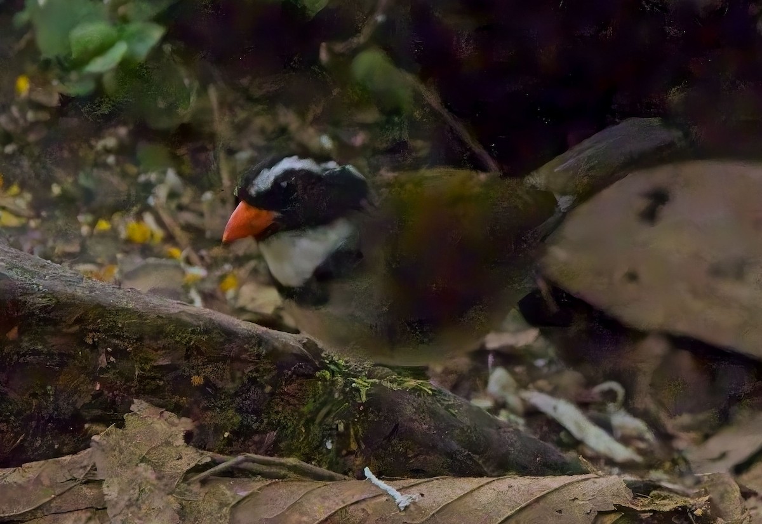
| distance camera to the twig located at [268, 469] | 0.20 m |
| the twig located at [268, 469] len | 0.04 m |
| the decaying leaf located at [581, 427] camera depth | 0.23 m |
| the bird span across | 0.06 m |
| true distance the bird located at [392, 252] to the twig located at [268, 469] | 0.07 m |
| the decaying leaf located at [581, 427] longest visible dimension | 0.04 m |
